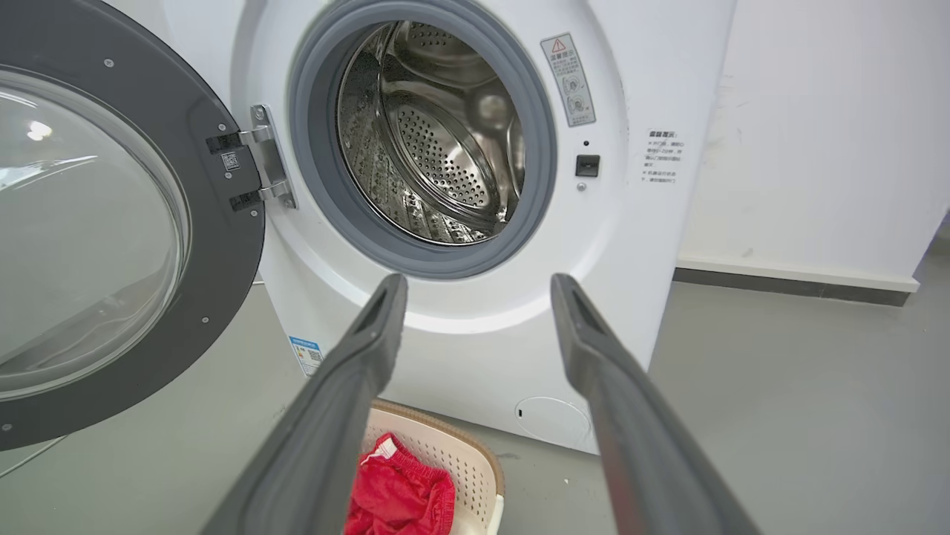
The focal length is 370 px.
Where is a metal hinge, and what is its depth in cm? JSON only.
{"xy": [263, 160], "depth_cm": 48.9}
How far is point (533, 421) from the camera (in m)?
0.583
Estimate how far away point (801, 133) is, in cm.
75.3
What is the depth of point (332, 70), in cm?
44.7
